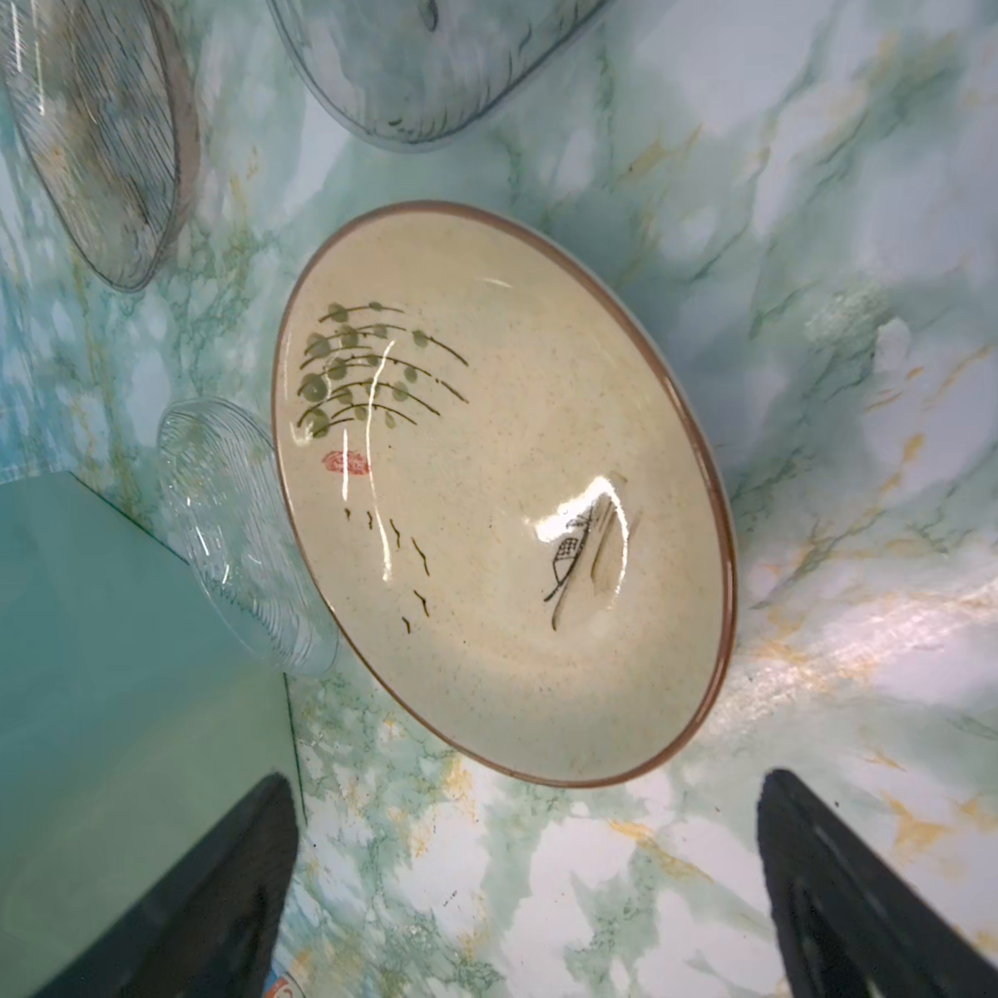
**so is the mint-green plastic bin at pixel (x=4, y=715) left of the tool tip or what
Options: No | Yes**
Yes

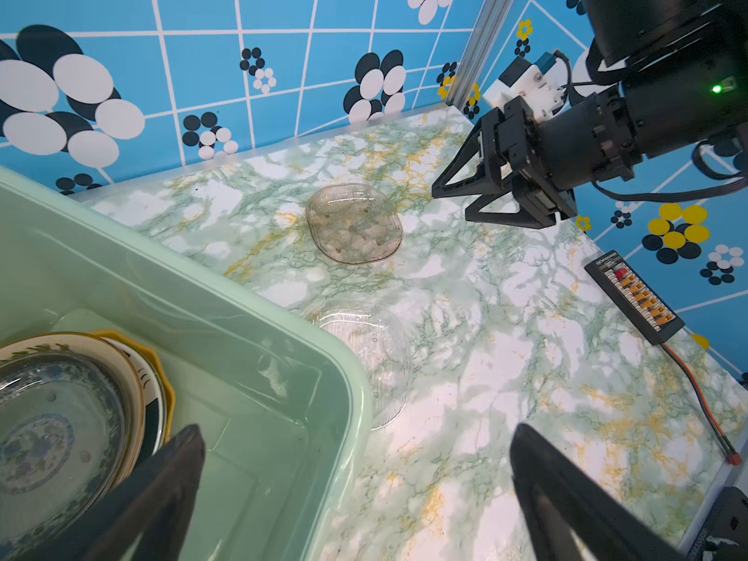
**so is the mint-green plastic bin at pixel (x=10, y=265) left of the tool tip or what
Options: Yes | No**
Yes

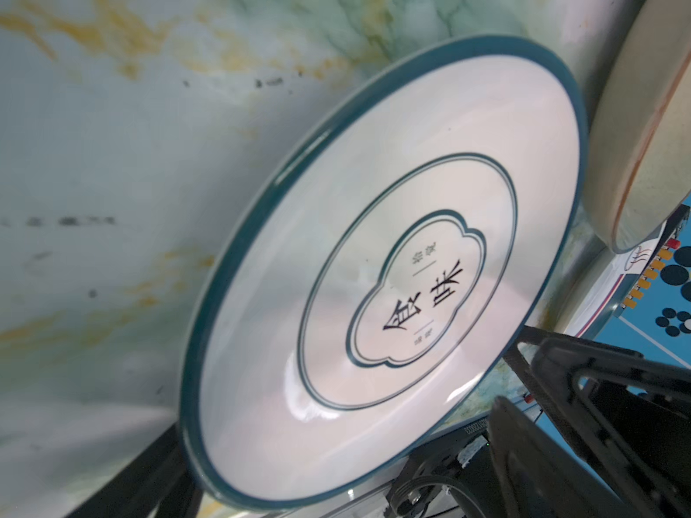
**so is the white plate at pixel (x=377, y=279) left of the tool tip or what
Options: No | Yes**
No

